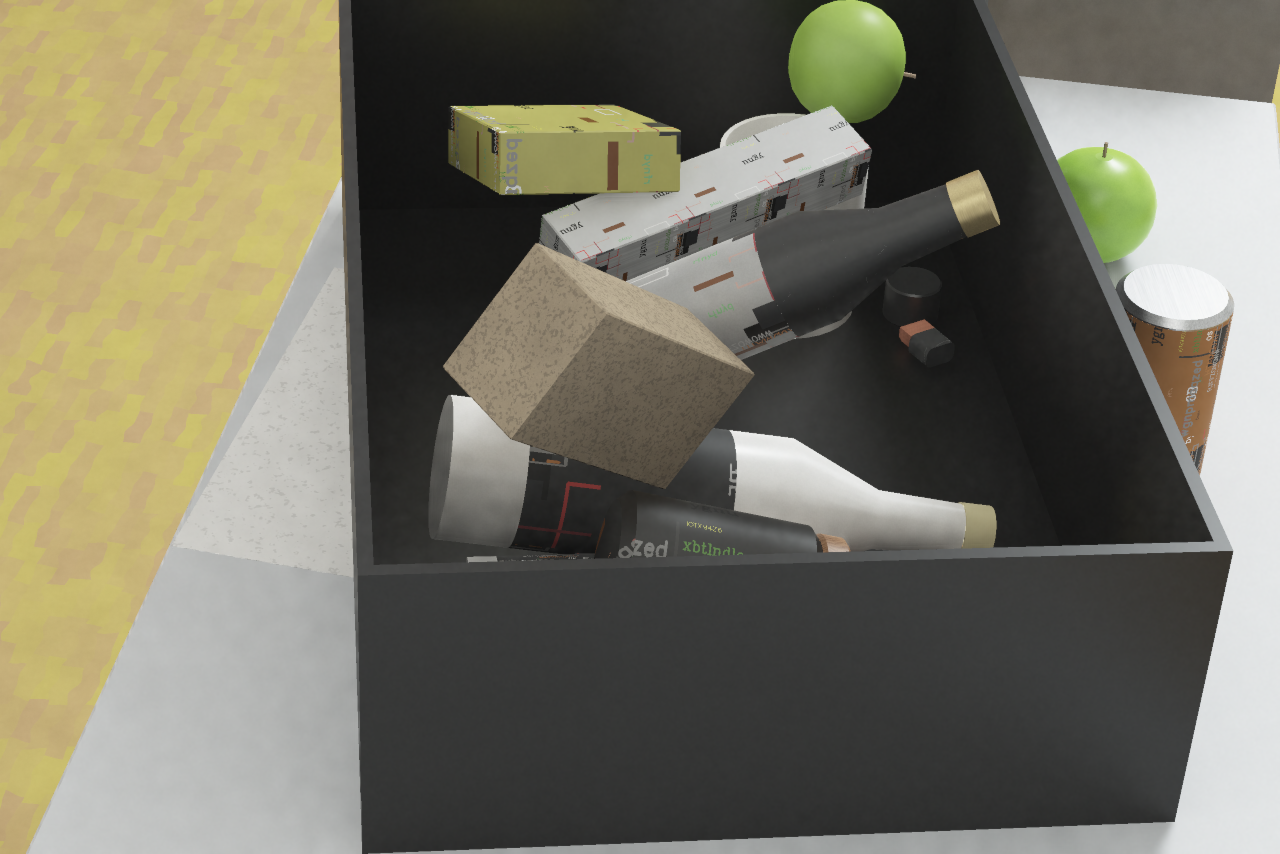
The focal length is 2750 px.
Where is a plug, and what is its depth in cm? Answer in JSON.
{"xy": [927, 343], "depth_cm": 166.8}
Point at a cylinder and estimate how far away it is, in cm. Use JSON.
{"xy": [912, 296], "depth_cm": 169.2}
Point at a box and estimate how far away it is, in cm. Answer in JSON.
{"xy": [715, 197], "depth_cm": 156.1}
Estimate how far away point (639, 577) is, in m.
1.233
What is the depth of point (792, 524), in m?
1.359
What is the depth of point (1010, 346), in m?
1.635
